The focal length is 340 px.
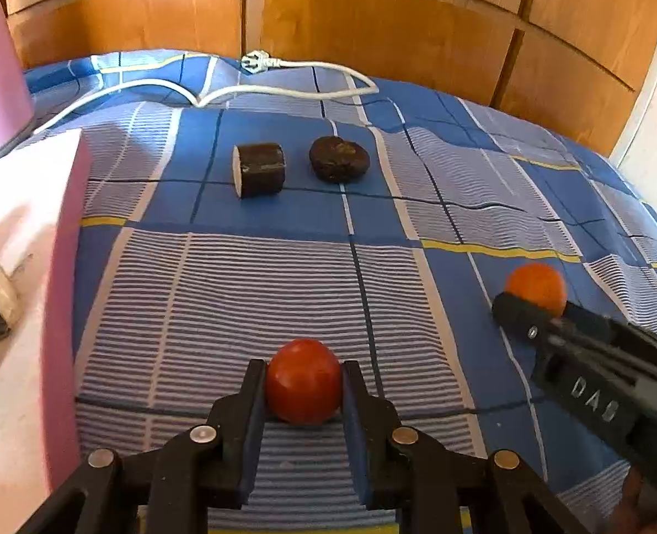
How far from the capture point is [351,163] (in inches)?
8.86

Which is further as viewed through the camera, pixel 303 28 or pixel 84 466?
pixel 303 28

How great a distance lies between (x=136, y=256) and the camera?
159 millimetres

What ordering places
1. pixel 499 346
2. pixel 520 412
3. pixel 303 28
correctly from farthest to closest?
1. pixel 303 28
2. pixel 499 346
3. pixel 520 412

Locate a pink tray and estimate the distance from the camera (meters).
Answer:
[23,249], 0.142 meters

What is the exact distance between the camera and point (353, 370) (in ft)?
0.359

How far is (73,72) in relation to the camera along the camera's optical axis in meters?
0.296

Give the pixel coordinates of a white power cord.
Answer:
[282, 86]

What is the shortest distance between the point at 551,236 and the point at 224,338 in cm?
25.9

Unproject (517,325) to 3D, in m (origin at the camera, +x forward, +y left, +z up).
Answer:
(0.148, -0.094, -0.028)

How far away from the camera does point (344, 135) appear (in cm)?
26.7

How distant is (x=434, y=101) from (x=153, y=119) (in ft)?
1.053

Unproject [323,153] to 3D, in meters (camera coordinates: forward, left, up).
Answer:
(0.225, 0.003, 0.078)

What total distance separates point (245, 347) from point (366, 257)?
8.5 cm

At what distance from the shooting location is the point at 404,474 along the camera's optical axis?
0.067 metres

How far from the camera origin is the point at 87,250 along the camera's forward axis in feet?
0.505

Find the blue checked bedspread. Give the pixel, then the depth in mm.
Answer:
[249, 294], 157 mm

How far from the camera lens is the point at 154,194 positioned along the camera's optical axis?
0.194 m

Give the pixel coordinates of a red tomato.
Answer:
[303,379]

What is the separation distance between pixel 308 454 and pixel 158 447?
5.6cm
